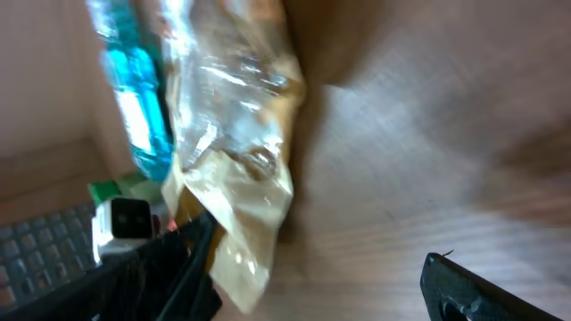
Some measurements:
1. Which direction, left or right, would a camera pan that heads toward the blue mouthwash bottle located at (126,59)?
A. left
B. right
A.
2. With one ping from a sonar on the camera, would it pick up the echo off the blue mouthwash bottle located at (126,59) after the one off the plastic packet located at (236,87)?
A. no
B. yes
B.
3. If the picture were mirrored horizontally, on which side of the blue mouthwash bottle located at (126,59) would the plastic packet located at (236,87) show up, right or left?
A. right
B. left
B.
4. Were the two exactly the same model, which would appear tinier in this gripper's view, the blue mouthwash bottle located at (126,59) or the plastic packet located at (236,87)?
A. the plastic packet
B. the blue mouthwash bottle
B.
